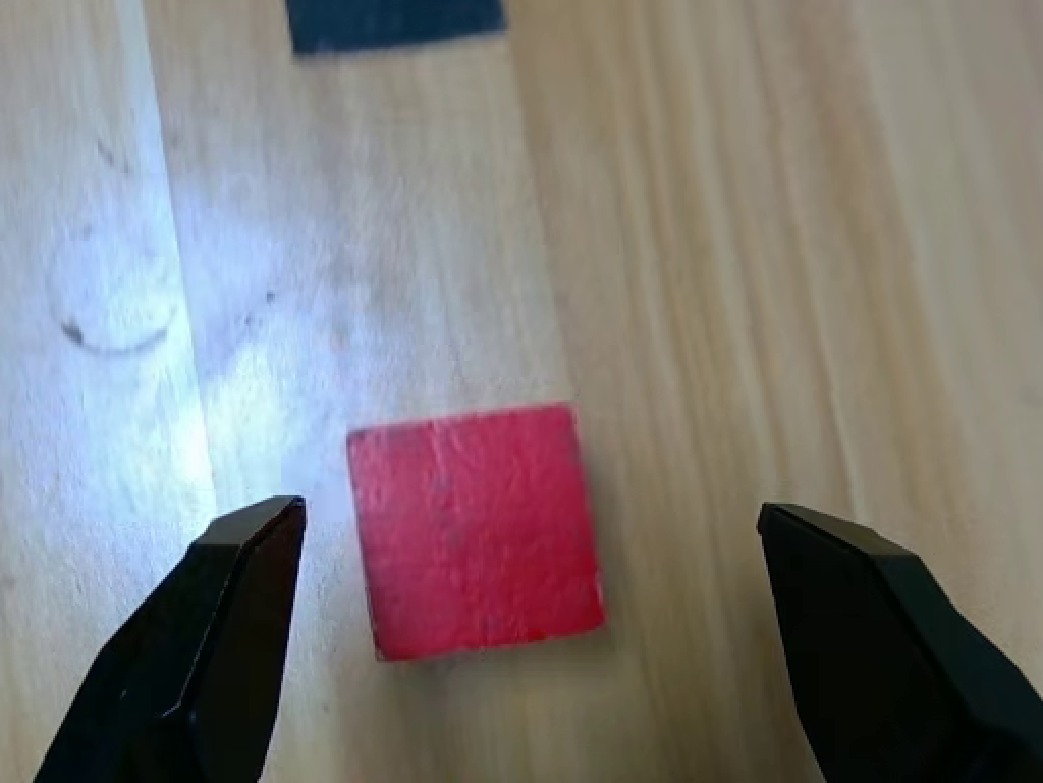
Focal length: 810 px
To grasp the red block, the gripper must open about four centimetres.
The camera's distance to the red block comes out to fourteen centimetres.
